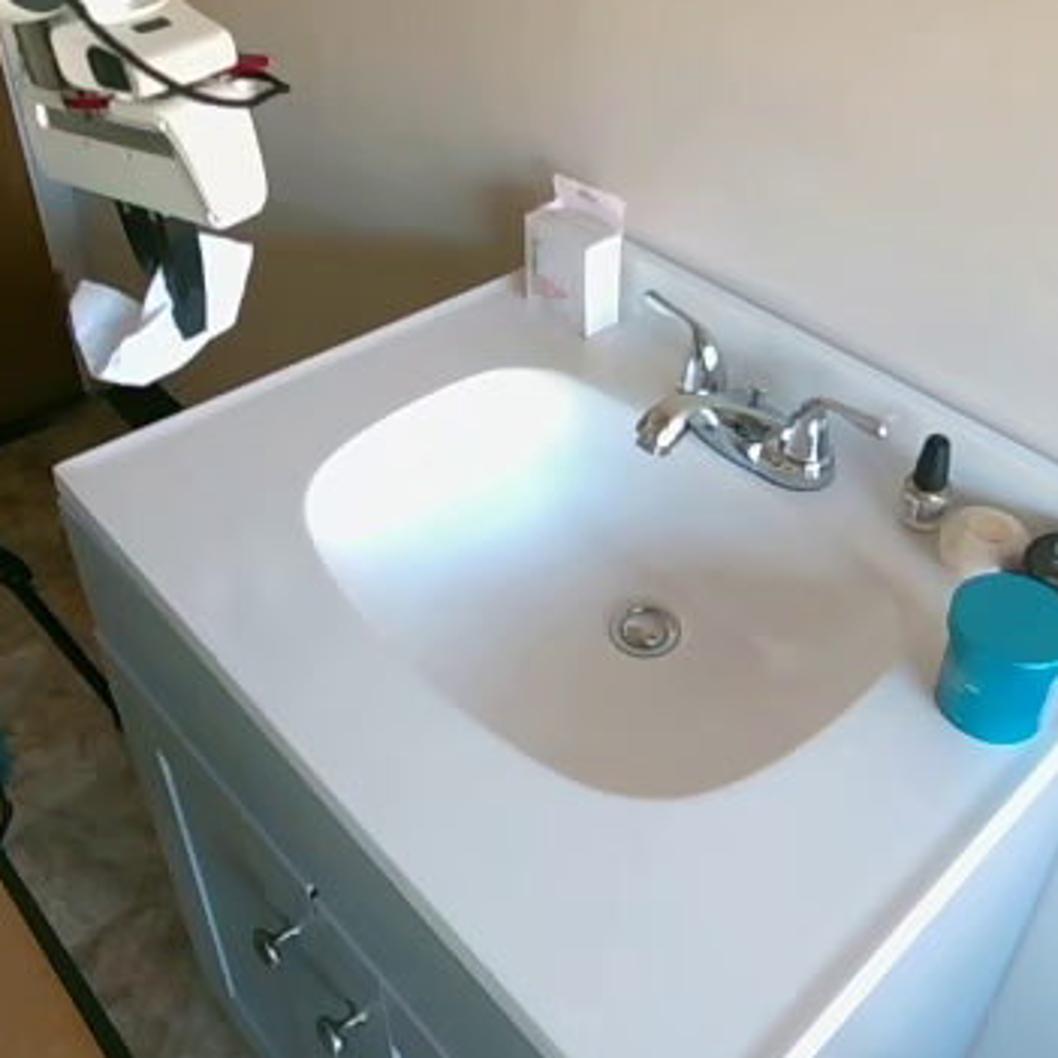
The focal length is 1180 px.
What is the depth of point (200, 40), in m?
0.648
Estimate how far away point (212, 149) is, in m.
0.652
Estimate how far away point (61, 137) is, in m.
0.733
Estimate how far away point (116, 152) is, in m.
0.699
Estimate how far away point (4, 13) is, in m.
0.563
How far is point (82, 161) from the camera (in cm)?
73.0
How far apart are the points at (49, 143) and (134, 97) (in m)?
0.140
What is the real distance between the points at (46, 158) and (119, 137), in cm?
9.7
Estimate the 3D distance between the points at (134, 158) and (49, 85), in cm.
5.8
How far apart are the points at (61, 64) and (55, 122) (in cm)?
9.8
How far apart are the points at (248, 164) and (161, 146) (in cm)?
5.0
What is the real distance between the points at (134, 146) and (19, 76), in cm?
11.4
